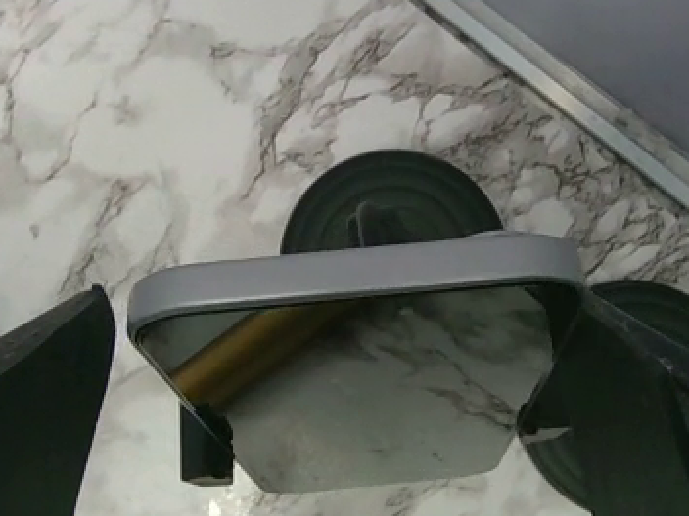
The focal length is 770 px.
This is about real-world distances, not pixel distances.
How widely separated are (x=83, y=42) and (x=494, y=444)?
327 millimetres

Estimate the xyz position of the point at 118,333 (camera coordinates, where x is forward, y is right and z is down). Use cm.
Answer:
(40.0, -11.6, 3.8)

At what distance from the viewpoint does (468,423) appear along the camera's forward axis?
17.5cm

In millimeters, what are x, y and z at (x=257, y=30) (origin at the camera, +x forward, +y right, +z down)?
(404, -46, -122)

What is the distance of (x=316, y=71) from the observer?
399mm

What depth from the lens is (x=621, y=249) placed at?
37.8cm

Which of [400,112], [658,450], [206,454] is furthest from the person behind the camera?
[400,112]

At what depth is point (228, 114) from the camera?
402 millimetres

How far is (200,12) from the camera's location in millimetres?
407

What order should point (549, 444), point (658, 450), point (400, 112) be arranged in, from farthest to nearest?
point (400, 112) > point (549, 444) > point (658, 450)

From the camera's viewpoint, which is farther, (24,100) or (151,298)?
(24,100)

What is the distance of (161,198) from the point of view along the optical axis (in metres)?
0.40

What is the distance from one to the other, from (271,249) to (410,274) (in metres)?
0.29

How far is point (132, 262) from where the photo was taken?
402mm

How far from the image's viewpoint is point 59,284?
0.41m

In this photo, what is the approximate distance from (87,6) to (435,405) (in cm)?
34.2

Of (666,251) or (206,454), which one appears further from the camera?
(666,251)

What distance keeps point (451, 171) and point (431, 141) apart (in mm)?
24

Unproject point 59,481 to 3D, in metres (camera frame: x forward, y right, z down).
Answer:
(0.127, -0.046, 0.036)

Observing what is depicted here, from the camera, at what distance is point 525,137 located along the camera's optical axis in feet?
1.27

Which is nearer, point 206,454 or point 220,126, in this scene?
point 206,454

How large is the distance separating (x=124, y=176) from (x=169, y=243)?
0.143 ft

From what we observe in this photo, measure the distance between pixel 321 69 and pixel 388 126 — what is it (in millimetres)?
47
